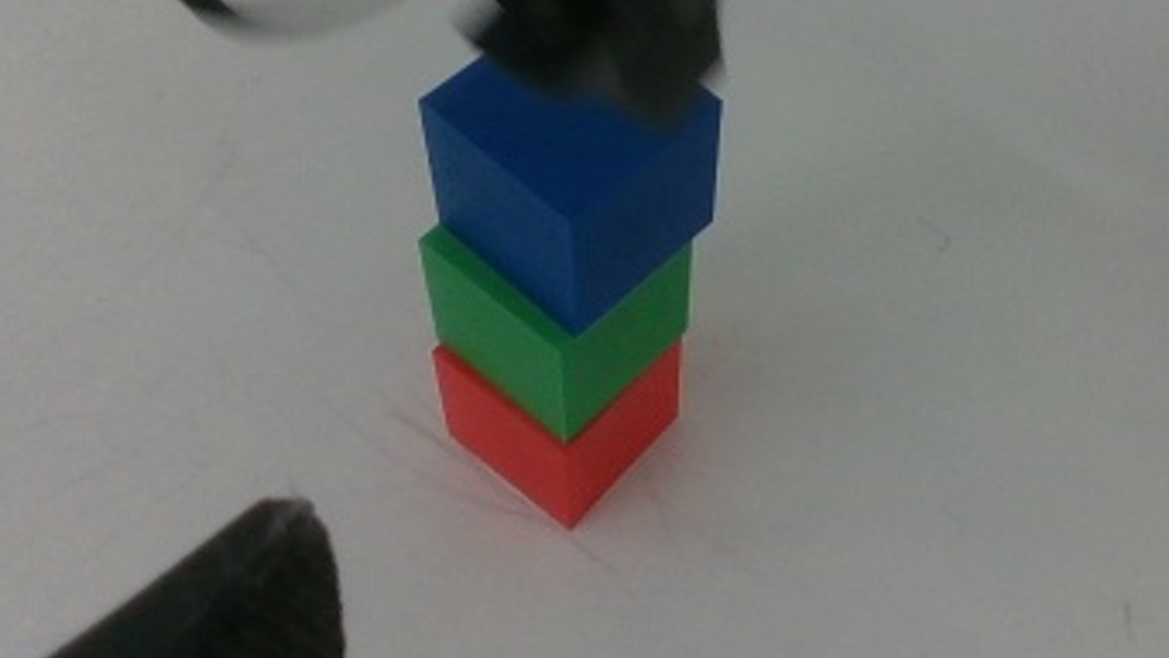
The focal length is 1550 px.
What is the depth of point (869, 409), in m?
0.495
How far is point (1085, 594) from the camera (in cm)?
46.4
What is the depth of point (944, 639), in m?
0.452
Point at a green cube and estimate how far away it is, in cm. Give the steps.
Location: (553, 368)
Edges: (436, 328), (665, 347)
Apparent size = √((665 − 436)² + (347 − 328)²) = 230 px
Physical size ≈ 6.2 cm
Distance from the camera = focal length × physical size ÷ apparent size = 1550 × 6.2 ÷ 230 = 41.8 cm
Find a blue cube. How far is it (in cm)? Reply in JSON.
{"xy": [577, 190], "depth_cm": 34.3}
